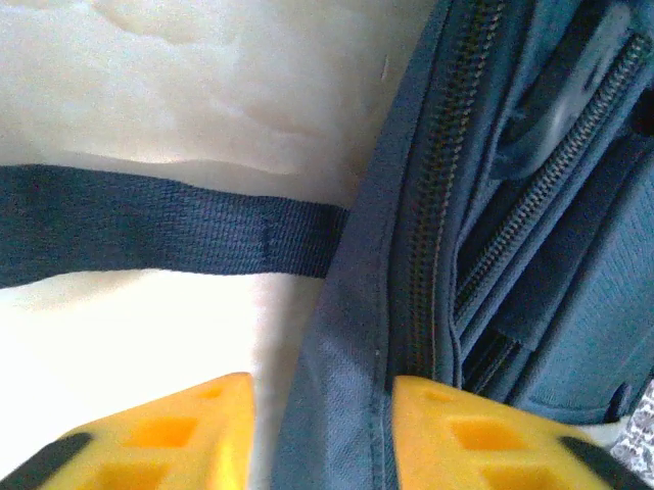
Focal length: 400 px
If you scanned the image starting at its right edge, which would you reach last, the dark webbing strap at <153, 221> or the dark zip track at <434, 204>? The dark webbing strap
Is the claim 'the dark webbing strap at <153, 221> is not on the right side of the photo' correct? Yes
